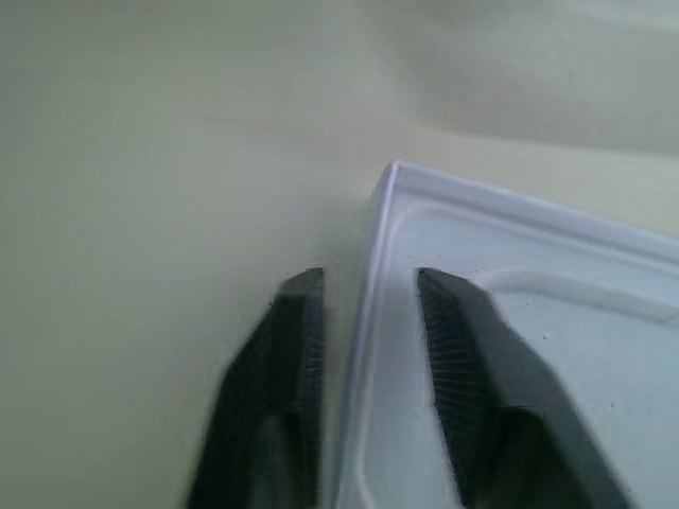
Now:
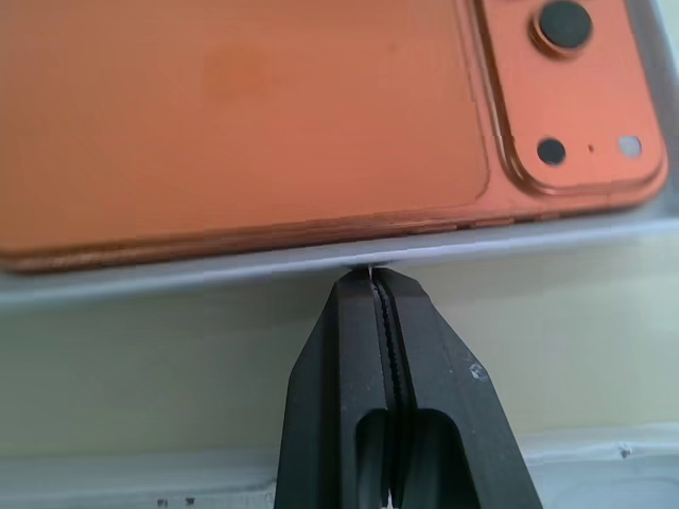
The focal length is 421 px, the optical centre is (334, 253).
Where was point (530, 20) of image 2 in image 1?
out of view
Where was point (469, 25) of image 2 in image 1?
out of view
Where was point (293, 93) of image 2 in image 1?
out of view
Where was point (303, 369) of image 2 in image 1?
on the gripper
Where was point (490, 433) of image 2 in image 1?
on the gripper
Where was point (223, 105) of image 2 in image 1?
out of view
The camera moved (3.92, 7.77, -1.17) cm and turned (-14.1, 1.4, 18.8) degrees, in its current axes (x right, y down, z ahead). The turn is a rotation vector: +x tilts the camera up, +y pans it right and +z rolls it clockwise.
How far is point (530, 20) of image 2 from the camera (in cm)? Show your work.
In image 1: out of view, so can't triangulate
Depth ≈ 9.2 cm
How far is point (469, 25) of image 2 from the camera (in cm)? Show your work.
In image 1: out of view, so can't triangulate
Depth ≈ 9.3 cm
